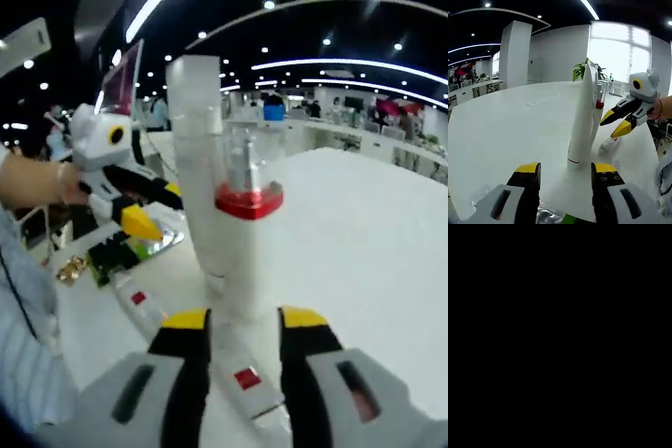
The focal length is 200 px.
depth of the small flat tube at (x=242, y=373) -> 111 millimetres
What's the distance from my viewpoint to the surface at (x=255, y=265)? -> 130 millimetres
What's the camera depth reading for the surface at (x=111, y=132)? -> 190 millimetres
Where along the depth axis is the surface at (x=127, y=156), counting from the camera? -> 245 millimetres
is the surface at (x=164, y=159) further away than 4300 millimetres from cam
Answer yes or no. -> no
